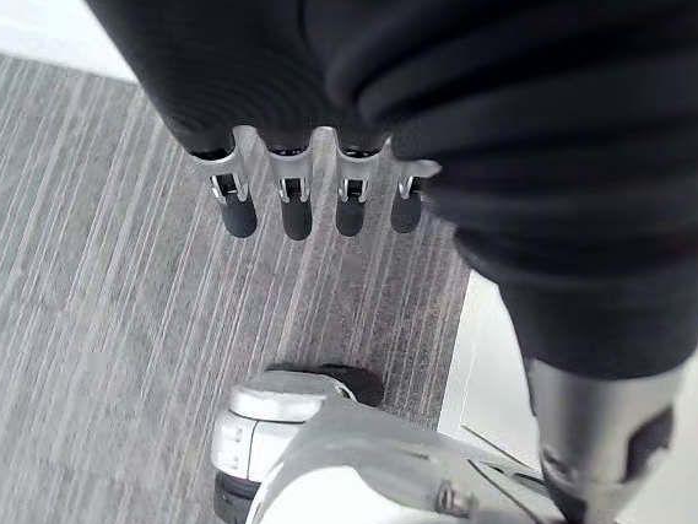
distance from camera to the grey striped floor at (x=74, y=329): 55.6 centimetres
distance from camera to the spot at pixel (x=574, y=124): 5.3 centimetres
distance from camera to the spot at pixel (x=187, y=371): 54.7 centimetres
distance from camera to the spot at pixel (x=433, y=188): 7.2 centimetres
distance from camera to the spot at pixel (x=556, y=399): 7.6 centimetres
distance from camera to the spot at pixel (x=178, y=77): 7.8 centimetres
